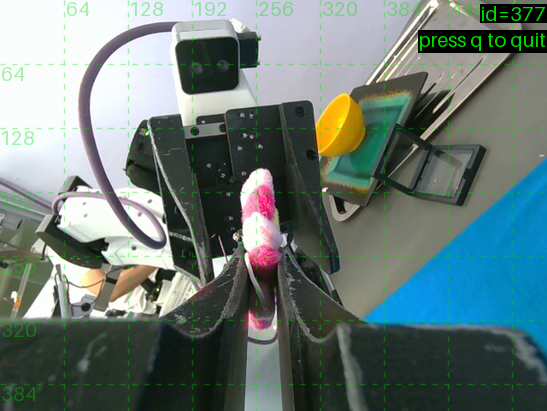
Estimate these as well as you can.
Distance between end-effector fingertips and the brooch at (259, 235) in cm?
3.0
